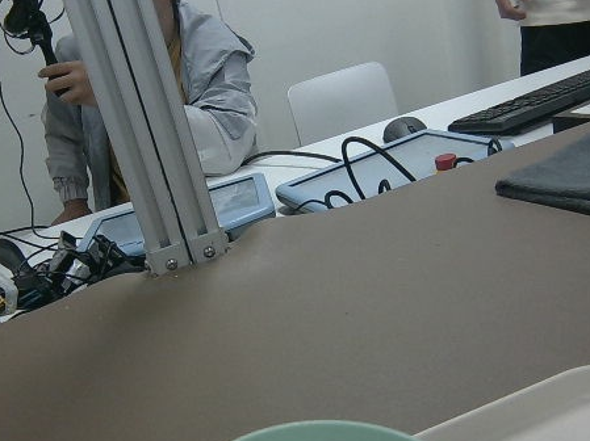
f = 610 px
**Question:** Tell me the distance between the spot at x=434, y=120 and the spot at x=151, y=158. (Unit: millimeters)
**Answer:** 846mm.

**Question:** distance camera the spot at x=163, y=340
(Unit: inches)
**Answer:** 16.1in.

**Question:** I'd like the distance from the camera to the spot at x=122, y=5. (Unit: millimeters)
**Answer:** 451mm.

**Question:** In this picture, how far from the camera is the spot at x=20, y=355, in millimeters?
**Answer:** 440mm.

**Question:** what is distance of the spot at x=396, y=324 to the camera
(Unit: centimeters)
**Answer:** 36.6cm.

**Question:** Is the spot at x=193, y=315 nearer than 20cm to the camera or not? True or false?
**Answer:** False.

